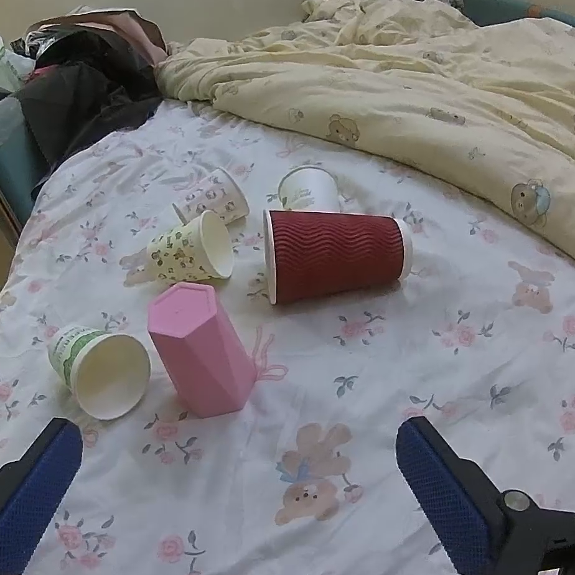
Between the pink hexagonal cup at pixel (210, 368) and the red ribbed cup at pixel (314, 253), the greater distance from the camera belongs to the red ribbed cup.
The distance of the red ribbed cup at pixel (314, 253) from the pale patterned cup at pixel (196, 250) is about 11.1 cm.
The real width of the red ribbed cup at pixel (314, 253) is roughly 6.9 cm.
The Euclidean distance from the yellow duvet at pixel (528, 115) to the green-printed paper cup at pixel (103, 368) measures 64.2 cm.
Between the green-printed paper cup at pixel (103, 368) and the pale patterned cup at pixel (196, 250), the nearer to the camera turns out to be the green-printed paper cup.
